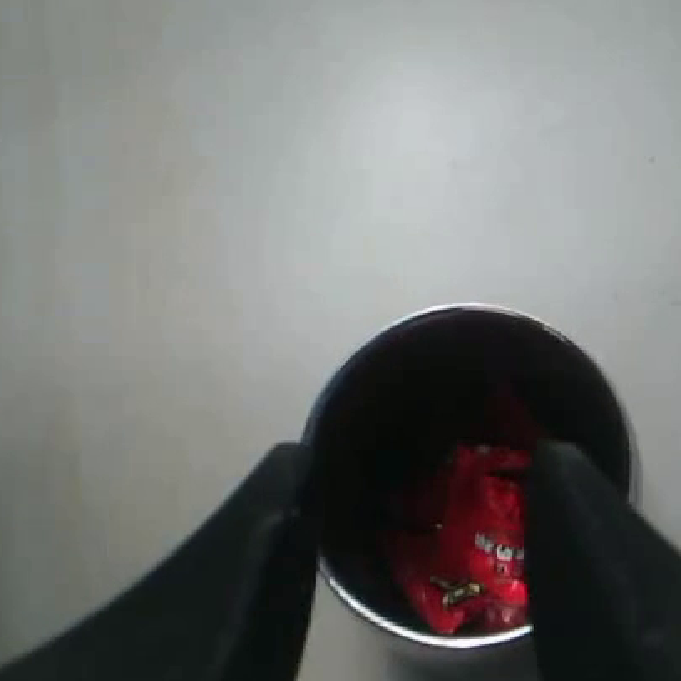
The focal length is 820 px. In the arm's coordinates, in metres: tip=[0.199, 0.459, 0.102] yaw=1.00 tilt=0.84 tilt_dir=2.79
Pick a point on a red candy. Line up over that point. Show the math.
Red candy: at (472, 559)
Where the gripper would land: (490, 562)
Error right in the image ≈ -0.005 m
Error up in the image ≈ 0.000 m
Image right, in the arm's axes = (cos(yaw), sin(yaw)) = (cos(1.00), sin(1.00)) = (0.540, 0.841)
Image up, in the arm's axes = (-sin(yaw), cos(yaw)) = (-0.841, 0.540)
Move = error right × image right + error up × image up = -0.005 × (0.540, 0.841) + 0.000 × (-0.841, 0.540) = (-0.003, -0.004) m
Target = tip + move = (0.199, 0.459) + (-0.003, -0.004) = (0.196, 0.455) m
Distance to move = √((-0.003)² + (-0.004)²) = 0.005 m
Already lined up (within 0.02 m)? 0.005 < 0.02, so yes
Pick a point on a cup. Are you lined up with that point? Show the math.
Cup: at (464, 317)
Where the gripper would land: (490, 562)
Error right in the image ≈ -0.001 m
Error up in the image ≈ 0.046 m
Image right, in the arm's axes = (cos(yaw), sin(yaw)) = (cos(1.00), sin(1.00)) = (0.540, 0.841)
Image up, in the arm's axes = (-sin(yaw), cos(yaw)) = (-0.841, 0.540)
Move = error right × image right + error up × image up = -0.001 × (0.540, 0.841) + 0.046 × (-0.841, 0.540) = (-0.039, 0.024) m
Target = tip + move = (0.199, 0.459) + (-0.039, 0.024) = (0.160, 0.483) m
Distance to move = √((-0.039)² + 0.024²) = 0.046 m
Lined up (within 0.02 m)? 0.046 ≥ 0.02, so no
